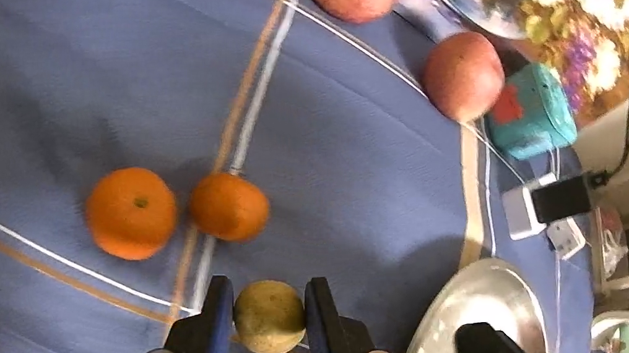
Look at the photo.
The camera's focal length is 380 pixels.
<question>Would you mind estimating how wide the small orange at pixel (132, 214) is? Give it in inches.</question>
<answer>roughly 1.5 in</answer>
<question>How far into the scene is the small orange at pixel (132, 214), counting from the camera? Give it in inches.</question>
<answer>roughly 5.8 in</answer>
